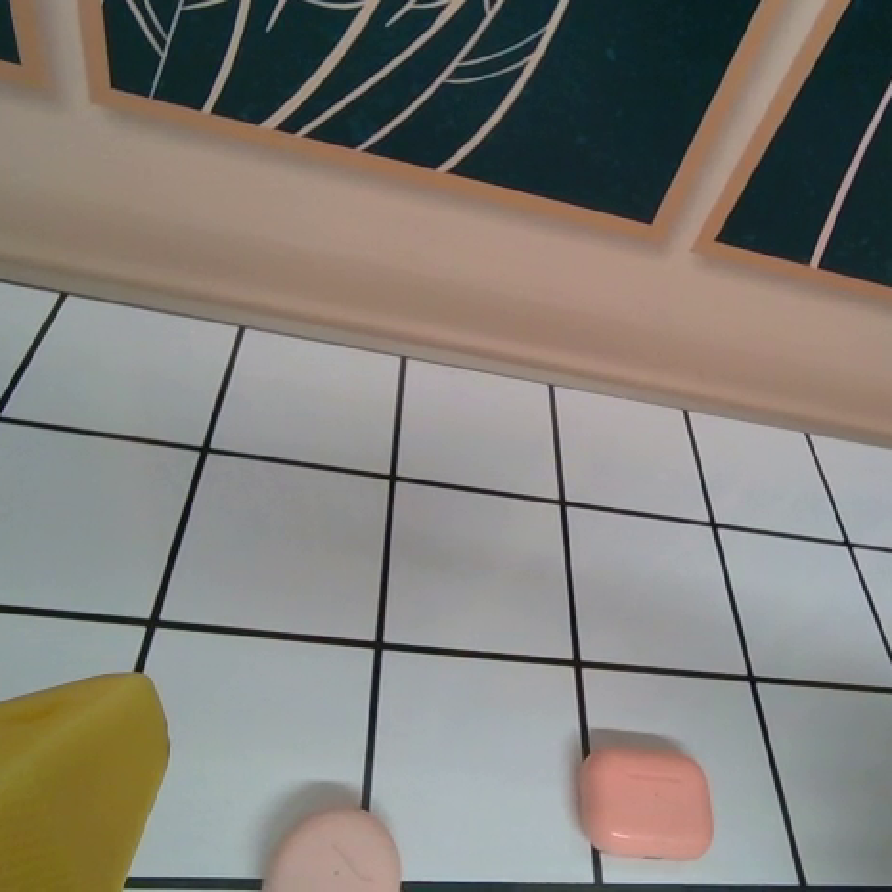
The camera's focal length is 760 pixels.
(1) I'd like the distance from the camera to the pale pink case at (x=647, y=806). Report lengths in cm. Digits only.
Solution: 32.4
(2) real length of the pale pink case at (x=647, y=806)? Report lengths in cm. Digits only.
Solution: 5.9
